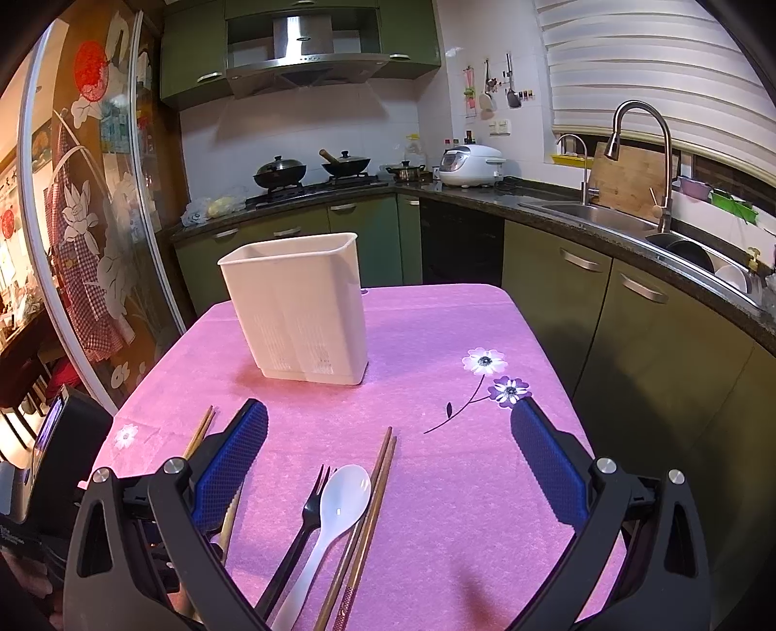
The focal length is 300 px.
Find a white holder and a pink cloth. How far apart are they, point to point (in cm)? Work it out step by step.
White holder: pixel (296, 310), depth ≈ 28.3 cm
Pink cloth: pixel (436, 340), depth ≈ 39.1 cm
Gap across the image ≈ 15.9 cm
Depth gap = 39.1 − 28.3 = 10.8 cm
Distance = √(gap across the image² + depth gap²) = √(15.9² + 10.8²) = 19.2 cm
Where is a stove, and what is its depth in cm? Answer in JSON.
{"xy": [312, 189], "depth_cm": 154.5}
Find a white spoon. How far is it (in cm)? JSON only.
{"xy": [339, 500], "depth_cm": 19.8}
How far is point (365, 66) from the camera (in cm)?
129.4
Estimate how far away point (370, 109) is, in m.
1.764
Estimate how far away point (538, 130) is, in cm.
111.2
